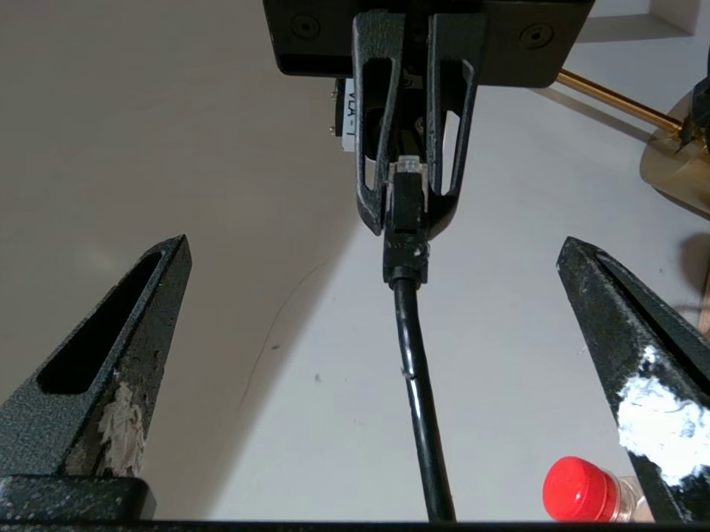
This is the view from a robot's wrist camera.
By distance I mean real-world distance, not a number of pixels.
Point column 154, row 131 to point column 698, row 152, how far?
The distance of point column 154, row 131 from point column 698, row 152 is about 532 mm.
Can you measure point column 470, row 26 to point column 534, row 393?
Point column 534, row 393 lies at a distance from point column 470, row 26 of about 375 mm.
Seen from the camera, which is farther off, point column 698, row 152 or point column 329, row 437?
Between point column 698, row 152 and point column 329, row 437, the greater distance from the camera belongs to point column 698, row 152.
